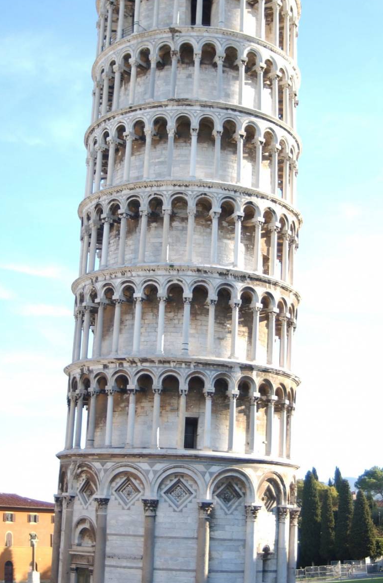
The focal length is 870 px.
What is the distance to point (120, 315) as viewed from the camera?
143 ft

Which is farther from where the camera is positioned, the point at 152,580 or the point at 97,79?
the point at 97,79

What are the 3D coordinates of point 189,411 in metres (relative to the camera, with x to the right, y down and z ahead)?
(-0.12, 5.81, 42.10)

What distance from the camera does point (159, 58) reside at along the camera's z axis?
46892mm

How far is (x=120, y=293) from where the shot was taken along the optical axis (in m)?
43.5

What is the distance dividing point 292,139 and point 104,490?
21.9 metres

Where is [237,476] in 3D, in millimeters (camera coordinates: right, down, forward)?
(2184, 8805, 41308)

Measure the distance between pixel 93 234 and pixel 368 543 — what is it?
1861 inches

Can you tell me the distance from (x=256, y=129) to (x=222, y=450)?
17.1 m

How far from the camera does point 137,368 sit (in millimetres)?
41796

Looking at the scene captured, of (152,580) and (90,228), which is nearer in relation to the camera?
(152,580)

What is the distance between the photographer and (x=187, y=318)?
42.2 m

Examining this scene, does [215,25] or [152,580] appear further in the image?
[215,25]

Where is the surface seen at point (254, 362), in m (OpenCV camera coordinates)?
(3.14, 3.53, 43.05)

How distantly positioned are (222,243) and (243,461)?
1112 centimetres

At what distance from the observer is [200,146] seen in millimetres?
45615

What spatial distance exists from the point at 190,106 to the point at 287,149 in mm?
6344

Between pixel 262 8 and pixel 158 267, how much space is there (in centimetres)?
1665

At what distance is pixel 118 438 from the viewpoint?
42510mm

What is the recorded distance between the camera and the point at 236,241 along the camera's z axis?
144 ft

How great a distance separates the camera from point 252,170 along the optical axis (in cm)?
4647
